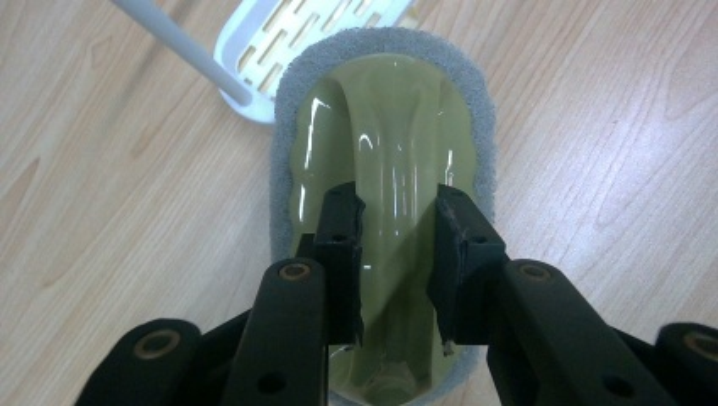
Which one is closer up, pixel column 51, row 95 or pixel column 327, row 241? Answer: pixel column 327, row 241
Which one is closer up, pixel column 607, row 384 or pixel column 202, row 119? Answer: pixel column 607, row 384
Which one is closer up, pixel column 588, row 198 or pixel column 7, row 129? Answer: pixel column 588, row 198
What is the distance between the camera and pixel column 112, row 293? [centimetres] Answer: 20.7cm
